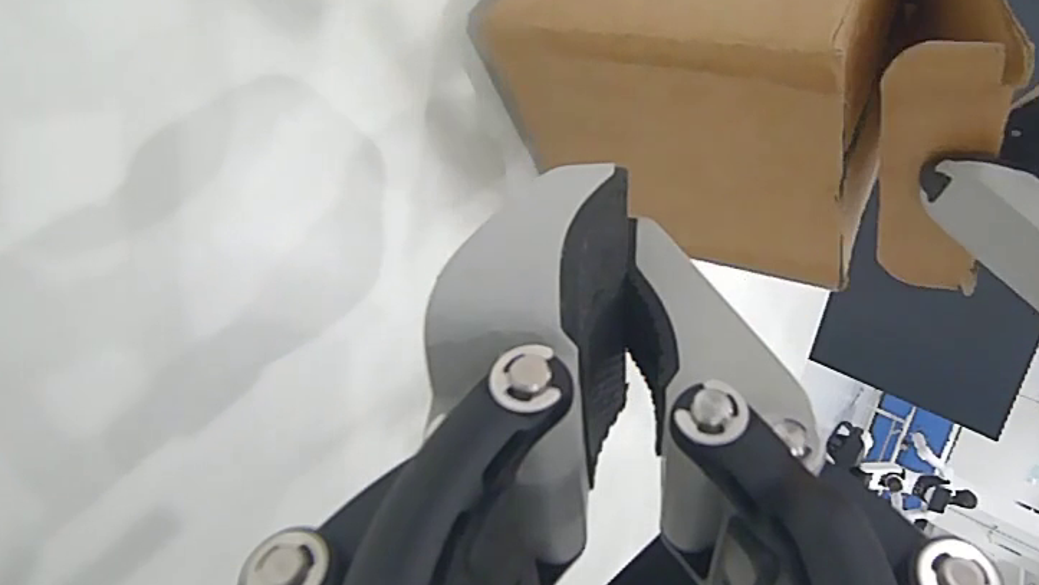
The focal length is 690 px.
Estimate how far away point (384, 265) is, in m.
0.17
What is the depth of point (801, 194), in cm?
16.3
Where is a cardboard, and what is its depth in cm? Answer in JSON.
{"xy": [762, 25], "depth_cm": 13.9}
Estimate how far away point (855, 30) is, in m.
0.14
